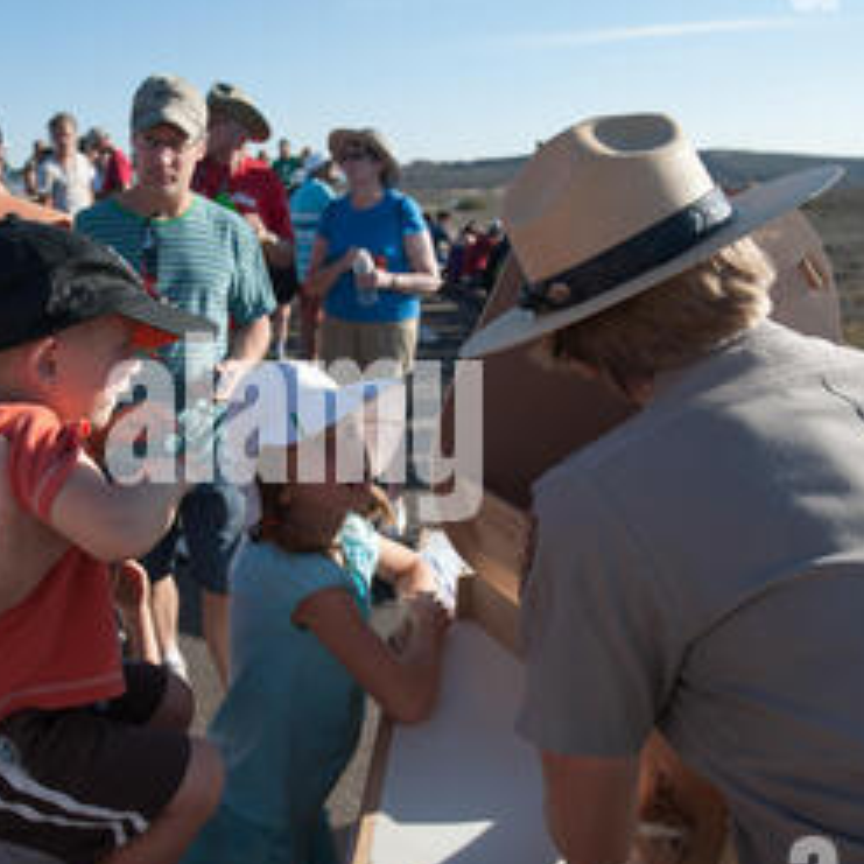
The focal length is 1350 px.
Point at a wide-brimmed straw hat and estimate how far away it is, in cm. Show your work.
Location: (620, 222)
Opposite edges: (463, 348), (837, 166)
Apparent size = √((837 - 463)² + (348 - 166)²) = 416 px
Real size ≈ 39.7 cm
Distance = focal length · real size / apparent size = 1350 · 39.7 / 416 = 128.8 cm
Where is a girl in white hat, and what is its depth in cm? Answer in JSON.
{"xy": [302, 666], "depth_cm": 178.4}
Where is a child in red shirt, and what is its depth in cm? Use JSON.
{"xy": [50, 648], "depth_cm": 136.5}
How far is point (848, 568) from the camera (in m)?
1.086
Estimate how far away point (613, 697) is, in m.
1.171
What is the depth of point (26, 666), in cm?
135.1
